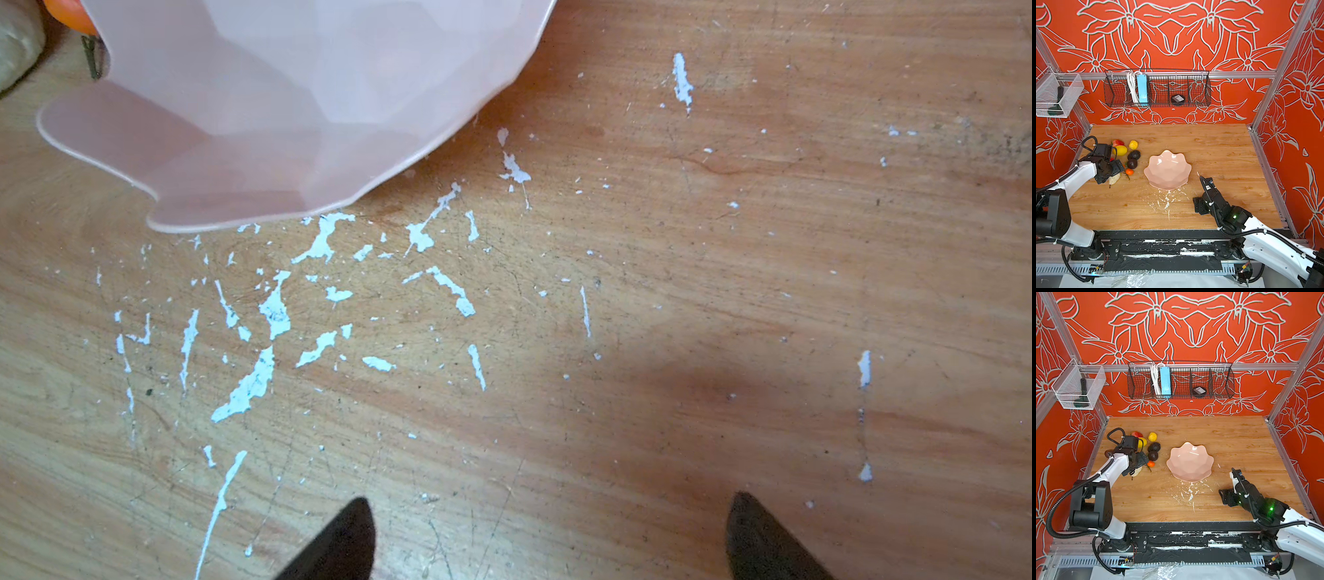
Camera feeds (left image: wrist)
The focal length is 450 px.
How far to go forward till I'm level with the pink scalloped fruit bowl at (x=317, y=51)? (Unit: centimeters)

22.7 cm

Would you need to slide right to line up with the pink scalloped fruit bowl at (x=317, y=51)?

no

